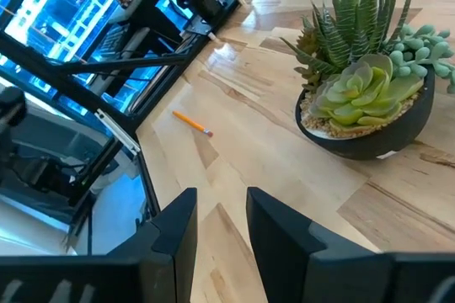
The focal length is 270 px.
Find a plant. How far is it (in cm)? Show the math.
Location: (359, 97)
Opposite edges: (336, 129), (390, 61)
Size in pixels = sqrt((390 - 336)**2 + (129 - 61)**2) = 87 px
True size ~ 5.9 cm
Distance from the camera = focal length * true size / size in pixels = 270 * 5.9 / 87 = 18.3 cm
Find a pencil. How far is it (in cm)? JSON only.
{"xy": [178, 114], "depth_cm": 58.1}
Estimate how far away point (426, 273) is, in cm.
3.5
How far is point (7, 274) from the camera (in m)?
0.04
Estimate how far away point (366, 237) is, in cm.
21.6
